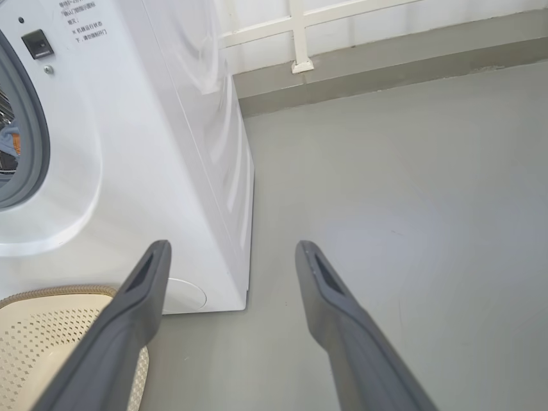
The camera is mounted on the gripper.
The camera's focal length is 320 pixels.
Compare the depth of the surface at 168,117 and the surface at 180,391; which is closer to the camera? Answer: The surface at 168,117, by the look of it.
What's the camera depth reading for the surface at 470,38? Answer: The surface at 470,38 sits about 90.0 centimeters away.
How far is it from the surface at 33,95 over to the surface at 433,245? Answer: The distance is about 56.3 centimeters.
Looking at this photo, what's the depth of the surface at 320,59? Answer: 96.2 centimeters, roughly.
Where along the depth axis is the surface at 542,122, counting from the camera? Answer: Roughly 70.1 centimeters from the viewpoint.
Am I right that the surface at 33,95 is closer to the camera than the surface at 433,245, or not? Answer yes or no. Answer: Yes
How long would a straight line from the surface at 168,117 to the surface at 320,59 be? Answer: Close to 80.7 centimeters.
